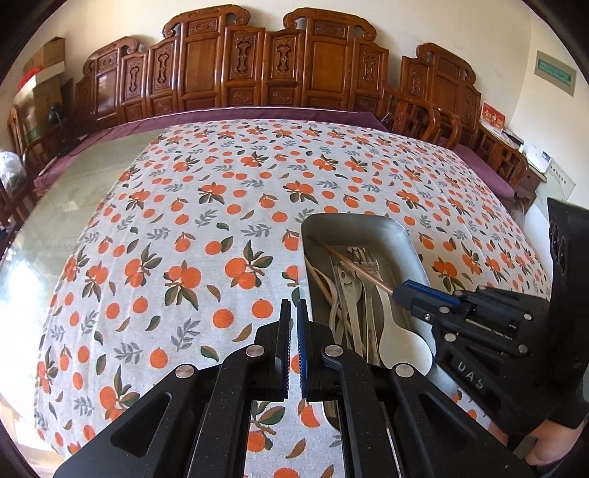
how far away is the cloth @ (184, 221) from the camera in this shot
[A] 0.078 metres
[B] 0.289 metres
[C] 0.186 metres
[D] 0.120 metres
[B] 0.289 metres
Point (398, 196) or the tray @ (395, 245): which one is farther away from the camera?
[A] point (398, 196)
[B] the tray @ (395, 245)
[A] point (398, 196)
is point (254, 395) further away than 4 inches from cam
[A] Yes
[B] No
[B] No
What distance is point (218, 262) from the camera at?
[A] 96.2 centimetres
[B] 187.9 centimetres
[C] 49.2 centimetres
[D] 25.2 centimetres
[D] 25.2 centimetres
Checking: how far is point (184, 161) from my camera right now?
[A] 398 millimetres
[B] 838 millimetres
[A] 398 millimetres
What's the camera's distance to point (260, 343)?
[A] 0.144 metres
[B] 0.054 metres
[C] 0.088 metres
[C] 0.088 metres
